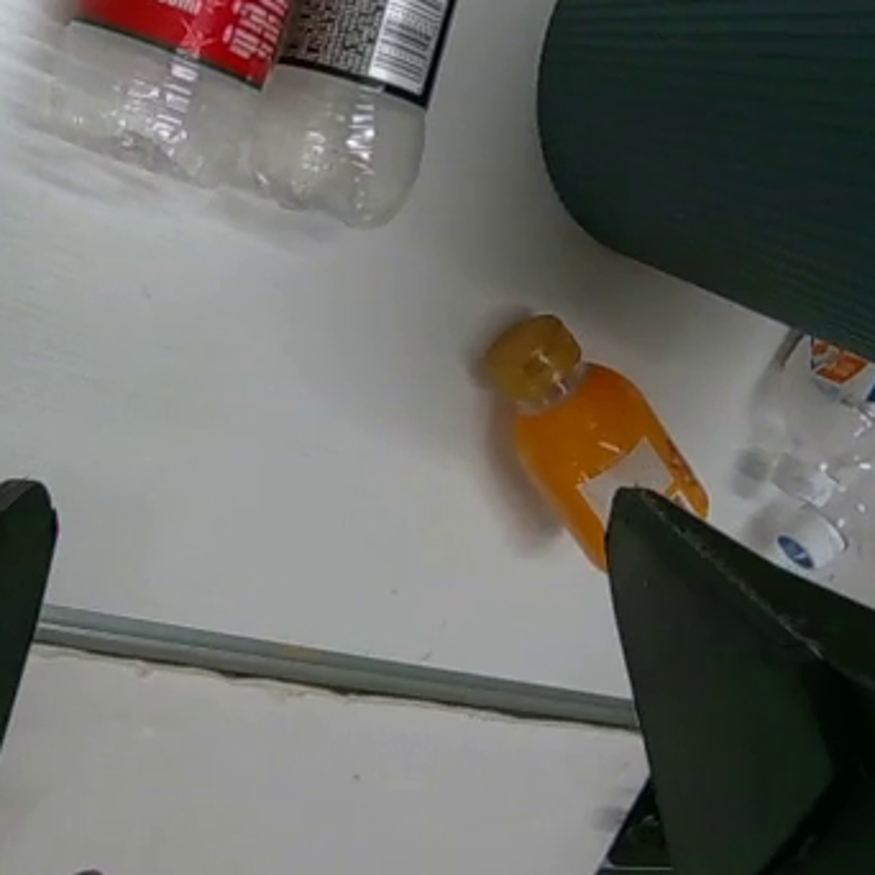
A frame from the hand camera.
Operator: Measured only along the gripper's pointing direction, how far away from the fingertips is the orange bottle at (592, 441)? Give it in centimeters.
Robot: 17.7 cm
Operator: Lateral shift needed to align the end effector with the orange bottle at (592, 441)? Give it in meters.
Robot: right 0.104 m
